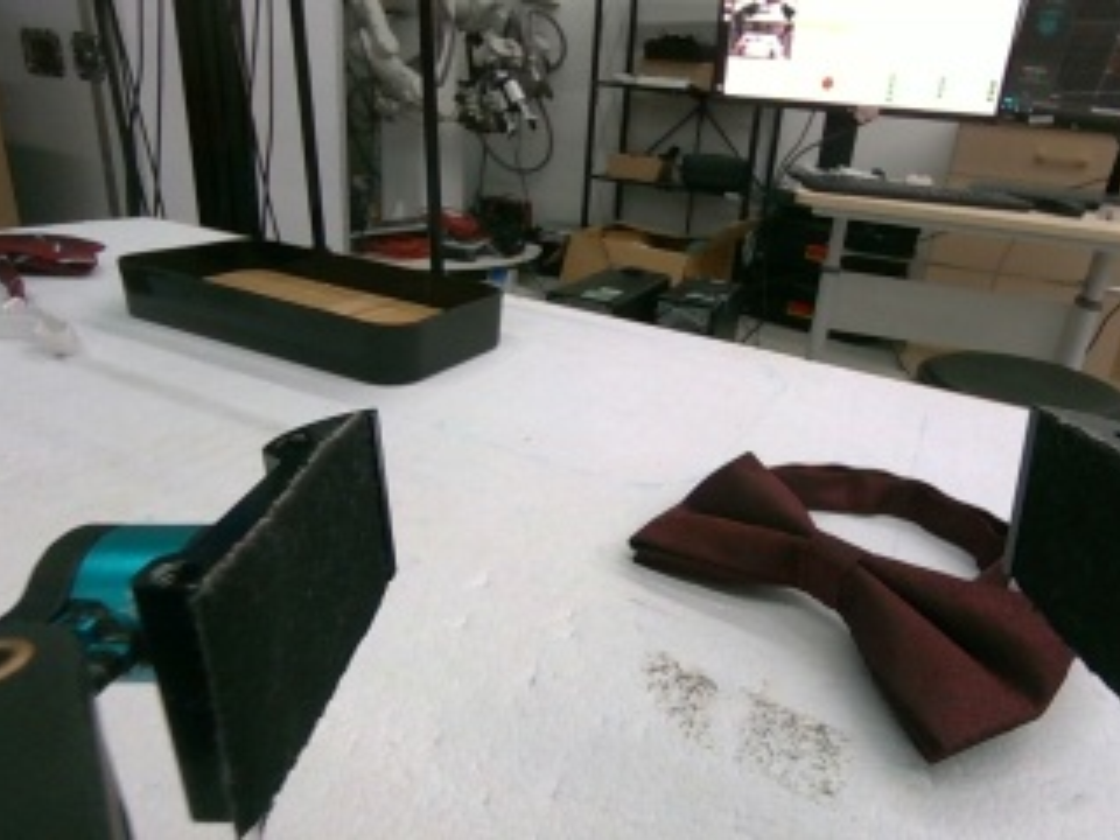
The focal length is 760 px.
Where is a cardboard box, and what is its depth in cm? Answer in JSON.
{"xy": [617, 246], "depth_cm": 269.7}
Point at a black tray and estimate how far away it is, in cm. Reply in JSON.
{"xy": [386, 355], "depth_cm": 34.8}
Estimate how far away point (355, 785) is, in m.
0.153
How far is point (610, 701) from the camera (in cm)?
18.1
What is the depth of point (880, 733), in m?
0.179
